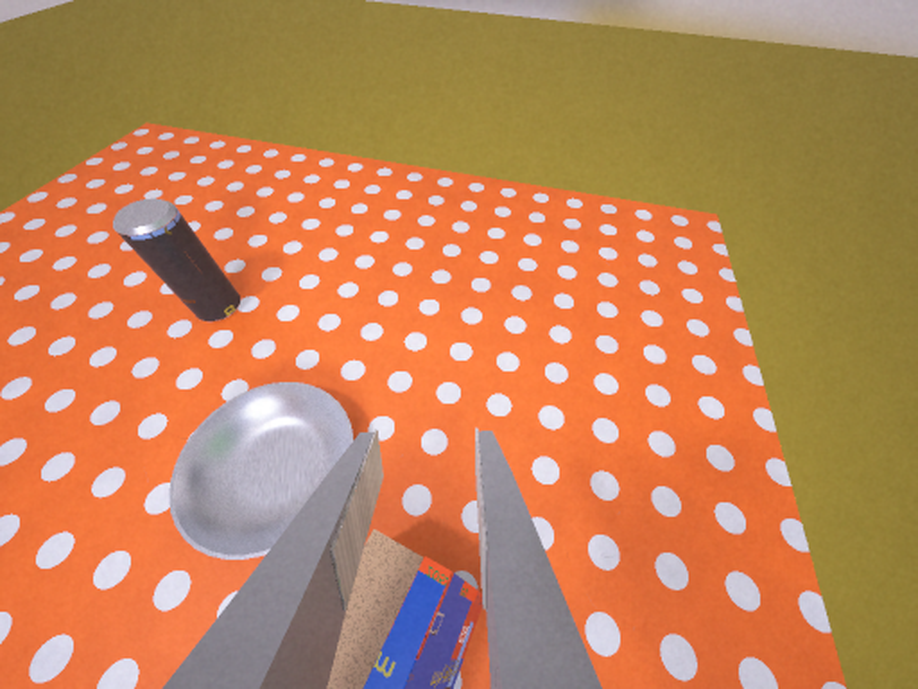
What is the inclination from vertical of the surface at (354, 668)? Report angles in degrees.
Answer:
90°.
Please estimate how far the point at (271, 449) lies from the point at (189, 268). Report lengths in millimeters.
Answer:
205 millimetres.
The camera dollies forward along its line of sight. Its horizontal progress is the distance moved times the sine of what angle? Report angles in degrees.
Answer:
34°.
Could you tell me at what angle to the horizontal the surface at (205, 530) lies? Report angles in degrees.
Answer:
50°.
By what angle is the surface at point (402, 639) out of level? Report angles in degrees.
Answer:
16°.
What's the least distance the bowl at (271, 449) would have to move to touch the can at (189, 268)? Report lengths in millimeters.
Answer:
133 millimetres.
